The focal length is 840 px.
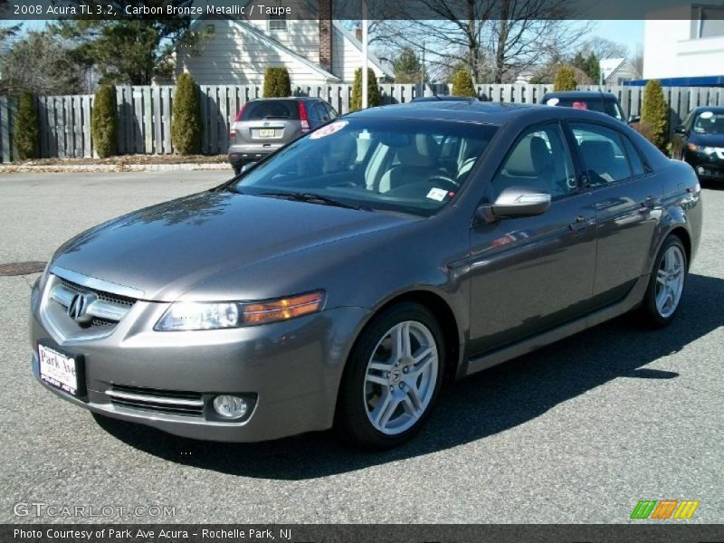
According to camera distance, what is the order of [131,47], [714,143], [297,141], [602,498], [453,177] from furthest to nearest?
1. [131,47]
2. [714,143]
3. [297,141]
4. [453,177]
5. [602,498]

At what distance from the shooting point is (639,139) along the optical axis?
241 inches

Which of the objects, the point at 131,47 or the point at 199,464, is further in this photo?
the point at 131,47

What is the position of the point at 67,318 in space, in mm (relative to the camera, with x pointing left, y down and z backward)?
(1357, 215, -3891)

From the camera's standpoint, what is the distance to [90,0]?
30.9 meters

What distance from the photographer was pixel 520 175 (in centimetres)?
488

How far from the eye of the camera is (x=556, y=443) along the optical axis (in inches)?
165

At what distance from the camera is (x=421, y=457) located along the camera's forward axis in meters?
4.00

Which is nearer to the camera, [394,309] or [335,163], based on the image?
[394,309]

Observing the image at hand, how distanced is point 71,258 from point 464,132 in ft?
7.52

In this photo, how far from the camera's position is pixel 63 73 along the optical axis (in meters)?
34.3

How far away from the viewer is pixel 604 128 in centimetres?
579

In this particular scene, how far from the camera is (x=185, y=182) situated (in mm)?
17844

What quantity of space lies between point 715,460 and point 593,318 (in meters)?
1.48

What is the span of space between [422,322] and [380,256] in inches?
16.0

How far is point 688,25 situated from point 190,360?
54579 millimetres

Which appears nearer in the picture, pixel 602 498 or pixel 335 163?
pixel 602 498

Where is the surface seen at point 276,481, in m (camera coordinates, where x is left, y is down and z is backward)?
(0.38, 0.92, -3.71)

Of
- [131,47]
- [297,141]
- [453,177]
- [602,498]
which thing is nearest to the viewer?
[602,498]

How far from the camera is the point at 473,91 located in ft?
83.0

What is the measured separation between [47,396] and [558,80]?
2314cm

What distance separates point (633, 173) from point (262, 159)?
2.57 metres

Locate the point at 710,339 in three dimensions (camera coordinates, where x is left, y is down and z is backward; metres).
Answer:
(-2.50, 0.49, -6.05)
